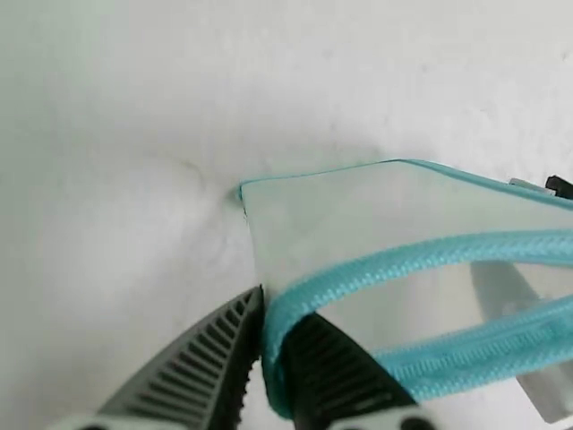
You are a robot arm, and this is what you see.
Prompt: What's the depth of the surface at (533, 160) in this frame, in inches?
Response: approx. 12.1 in

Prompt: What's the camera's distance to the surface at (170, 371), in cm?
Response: approx. 9.4 cm

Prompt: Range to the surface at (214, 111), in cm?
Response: approx. 31.0 cm

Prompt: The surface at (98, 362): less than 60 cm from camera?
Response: yes

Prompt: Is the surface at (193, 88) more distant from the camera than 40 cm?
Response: no

